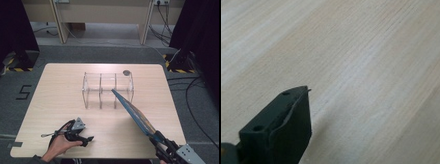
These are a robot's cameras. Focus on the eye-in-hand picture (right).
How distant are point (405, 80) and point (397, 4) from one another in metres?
0.061

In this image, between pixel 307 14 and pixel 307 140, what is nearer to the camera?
pixel 307 140

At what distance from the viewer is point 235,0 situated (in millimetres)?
167

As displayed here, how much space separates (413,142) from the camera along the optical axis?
110mm

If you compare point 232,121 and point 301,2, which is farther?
point 301,2

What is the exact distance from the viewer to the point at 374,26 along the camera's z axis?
0.478 feet

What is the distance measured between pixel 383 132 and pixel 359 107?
1.9 centimetres

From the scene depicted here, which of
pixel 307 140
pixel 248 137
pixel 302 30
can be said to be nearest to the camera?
pixel 248 137

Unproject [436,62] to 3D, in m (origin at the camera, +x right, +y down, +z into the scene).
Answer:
(0.064, -0.012, 0.128)

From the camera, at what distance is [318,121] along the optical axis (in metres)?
0.122

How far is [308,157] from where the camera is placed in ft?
0.375

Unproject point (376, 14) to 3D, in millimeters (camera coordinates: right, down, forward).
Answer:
(31, -47, 151)

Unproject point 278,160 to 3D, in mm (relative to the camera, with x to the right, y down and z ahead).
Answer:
(-14, 23, 69)

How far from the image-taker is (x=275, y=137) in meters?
0.067

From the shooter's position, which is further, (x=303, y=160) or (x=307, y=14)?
(x=307, y=14)

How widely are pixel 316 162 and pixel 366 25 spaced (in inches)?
3.51

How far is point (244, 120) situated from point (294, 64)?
0.040m

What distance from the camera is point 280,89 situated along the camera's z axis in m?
0.131

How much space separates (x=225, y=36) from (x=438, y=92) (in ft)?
0.438

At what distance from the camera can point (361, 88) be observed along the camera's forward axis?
0.413 feet

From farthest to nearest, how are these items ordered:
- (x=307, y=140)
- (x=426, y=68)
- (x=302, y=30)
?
(x=302, y=30) → (x=426, y=68) → (x=307, y=140)

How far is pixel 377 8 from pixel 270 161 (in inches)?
4.86

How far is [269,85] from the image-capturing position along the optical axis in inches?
5.25
